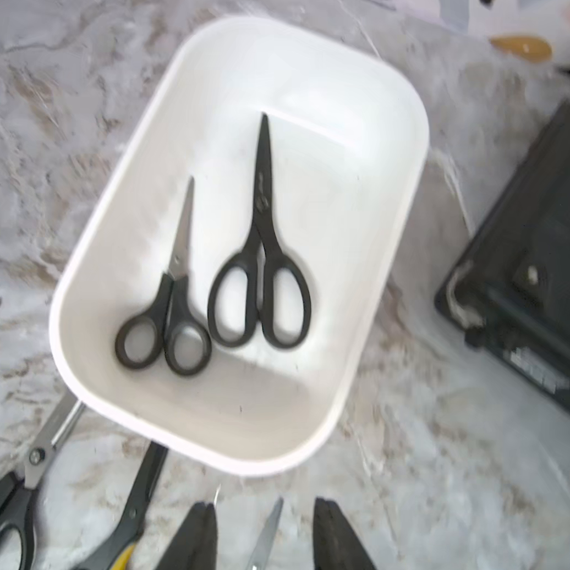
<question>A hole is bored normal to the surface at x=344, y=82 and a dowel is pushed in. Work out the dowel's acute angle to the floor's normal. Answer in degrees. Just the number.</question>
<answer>89</answer>
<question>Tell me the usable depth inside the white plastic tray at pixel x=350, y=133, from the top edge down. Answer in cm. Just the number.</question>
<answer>6.6</answer>
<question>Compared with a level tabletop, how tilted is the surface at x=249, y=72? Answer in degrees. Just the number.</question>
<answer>86</answer>
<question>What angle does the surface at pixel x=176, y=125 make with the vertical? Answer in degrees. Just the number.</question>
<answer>5</answer>
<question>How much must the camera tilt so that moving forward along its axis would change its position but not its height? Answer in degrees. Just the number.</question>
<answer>74</answer>
